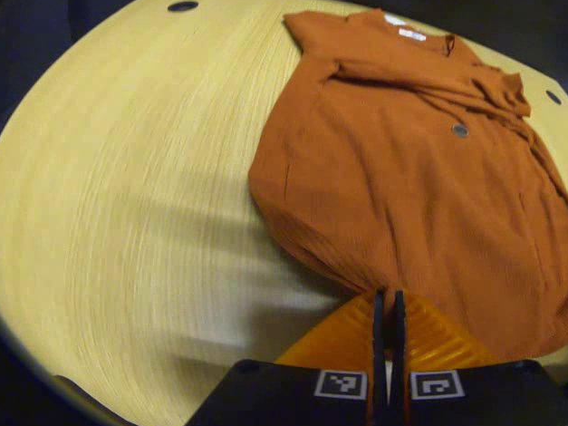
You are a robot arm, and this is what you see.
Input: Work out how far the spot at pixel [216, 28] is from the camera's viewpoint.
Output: About 33.4 cm
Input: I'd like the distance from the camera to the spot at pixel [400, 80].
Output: About 28.2 cm
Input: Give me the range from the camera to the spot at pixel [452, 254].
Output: About 19.4 cm
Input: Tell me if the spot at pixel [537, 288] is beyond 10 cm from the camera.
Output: Yes
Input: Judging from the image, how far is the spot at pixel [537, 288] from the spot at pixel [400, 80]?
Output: About 29.4 cm
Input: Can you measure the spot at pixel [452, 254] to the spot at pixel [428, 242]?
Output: About 2.3 cm
